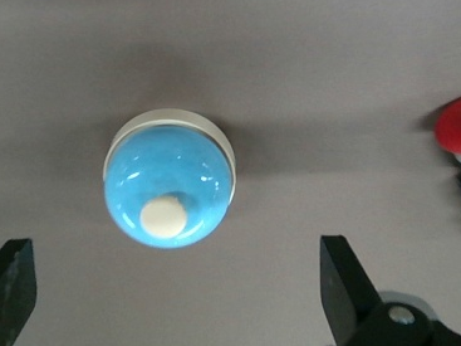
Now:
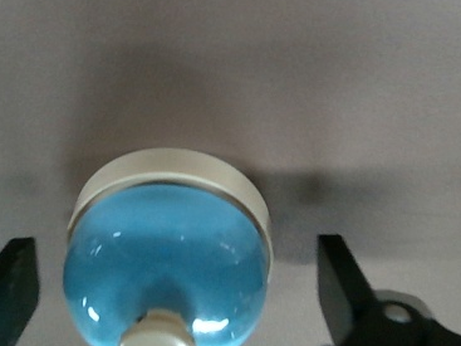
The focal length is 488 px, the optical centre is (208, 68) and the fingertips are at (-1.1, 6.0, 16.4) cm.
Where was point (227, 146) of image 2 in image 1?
[206, 107]
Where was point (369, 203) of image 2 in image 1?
[295, 142]
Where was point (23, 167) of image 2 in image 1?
[78, 123]
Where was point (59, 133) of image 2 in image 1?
[102, 100]
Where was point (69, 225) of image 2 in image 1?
[107, 157]
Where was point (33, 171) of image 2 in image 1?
[84, 126]
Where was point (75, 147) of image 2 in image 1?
[111, 110]
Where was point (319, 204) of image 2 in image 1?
[264, 144]
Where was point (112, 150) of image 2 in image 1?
[134, 110]
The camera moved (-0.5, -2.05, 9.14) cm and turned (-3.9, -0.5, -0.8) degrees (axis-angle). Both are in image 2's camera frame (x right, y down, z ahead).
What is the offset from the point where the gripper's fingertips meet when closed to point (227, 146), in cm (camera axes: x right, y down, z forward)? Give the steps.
Same point in image 1: (206, 107)
Lens distortion: small
Corrected for the turn = (206, 107) rotated by (3.9, 0.5, 0.8) degrees = (210, 74)
Disparity in y = 74 - 146 = -72 px
Pixels from centre = 74 - 68 = 6 px
Depth = (focal length * move down - pixels from centre * move ahead) / disparity = (488 * (-2.05) - 6 * 9.14) / (-72) = (-1000.4 - 54.84) / (-72) = -1055.24 / (-72) = 14.7 cm
Right of the camera = (x - centre x) * depth / focal length = (227 - 208) * 14.7 / 488 = 0.6 cm
Down from the camera = (y - centre y) * depth / focal length = (146 - 68) * 14.7 / 488 = 2.3 cm
From the fingertips = (right, down, depth) - fingertips = (0.6, 2.3, 14.7) - (-1.1, 6.0, 16.4) = (1.7, -3.7, -1.7) cm
Is that point where the fingertips would close? no
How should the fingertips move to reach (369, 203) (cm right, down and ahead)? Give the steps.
Same point in image 1: (295, 142)
Lens distortion: small
Corrected for the turn = (295, 142) rotated by (3.9, 0.5, 0.8) degrees = (298, 110)
Disparity in y = 110 - 203 = -93 px
Pixels from centre = 110 - 68 = 42 px
Depth = (focal length * move down - pixels from centre * move ahead) / disparity = (488 * (-2.05) - 42 * 9.14) / (-93) = (-1000.4 - 383.88) / (-93) = -1384.28 / (-93) = 14.9 cm
Right of the camera = (x - centre x) * depth / focal length = (369 - 208) * 14.9 / 488 = 4.9 cm
Down from the camera = (y - centre y) * depth / focal length = (203 - 68) * 14.9 / 488 = 4.1 cm
From the fingertips = (right, down, depth) - fingertips = (4.9, 4.1, 14.9) - (-1.1, 6.0, 16.4) = (6.0, -1.9, -1.5) cm
Is that point where the fingertips would close? no
